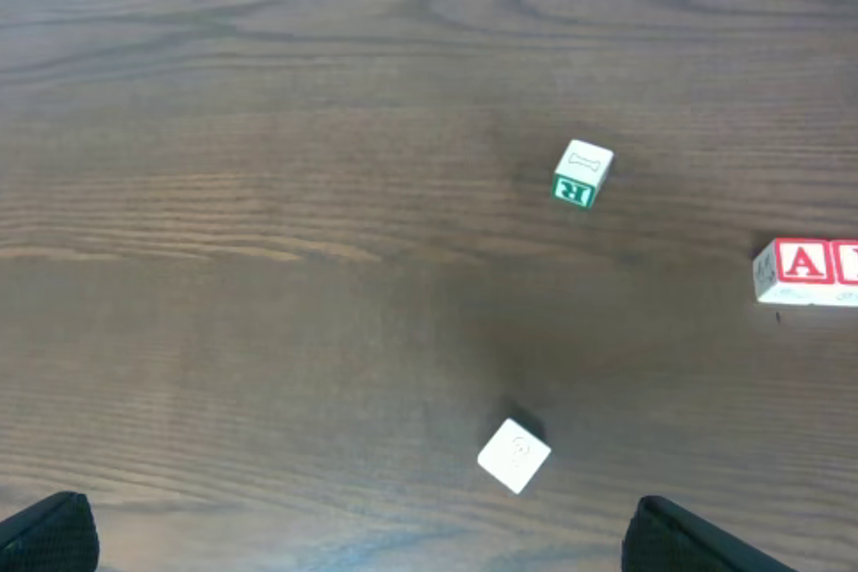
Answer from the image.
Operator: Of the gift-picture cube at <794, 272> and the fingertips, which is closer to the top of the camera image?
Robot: the gift-picture cube at <794, 272>
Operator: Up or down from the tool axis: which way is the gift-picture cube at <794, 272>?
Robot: down
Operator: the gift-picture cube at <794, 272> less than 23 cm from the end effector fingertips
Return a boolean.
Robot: false
